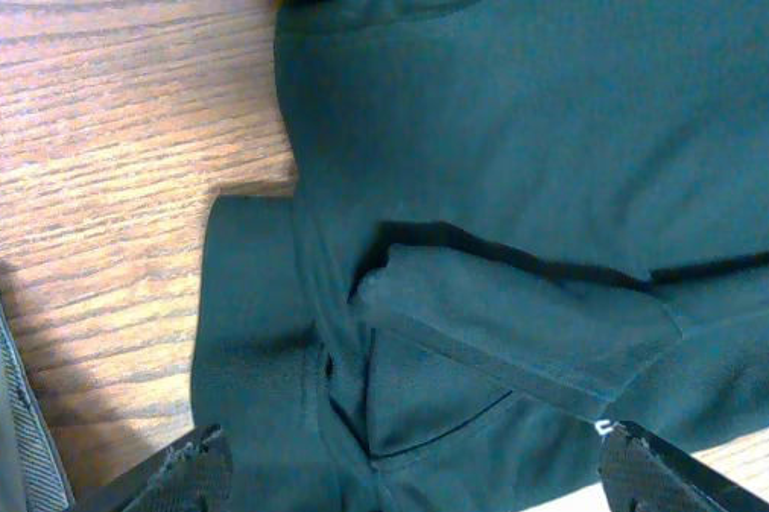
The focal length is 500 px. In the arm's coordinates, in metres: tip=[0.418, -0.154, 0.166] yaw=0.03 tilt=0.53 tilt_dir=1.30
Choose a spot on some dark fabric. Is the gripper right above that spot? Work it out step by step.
Dark fabric: pixel (582, 237)
Where the gripper would land: (361, 355)
Error right in the image ≈ 0.128 m
Error up in the image ≈ 0.064 m
Image right, in the arm's axes = (cos(yaw), sin(yaw)) = (cos(0.03), sin(0.03)) = (1.000, 0.030)
Image up, in the arm's axes = (-sin(yaw), cos(yaw)) = (-0.030, 1.000)
Move = error right × image right + error up × image up = 0.128 × (1.000, 0.030) + 0.064 × (-0.030, 1.000) = (0.126, 0.068) m
Target = tip + move = (0.418, -0.154) + (0.126, 0.068) = (0.544, -0.086) m
Distance to move = √(0.126² + 0.068²) = 0.143 m
Lined up (within 0.02 m)? 0.143 ≥ 0.02, so no
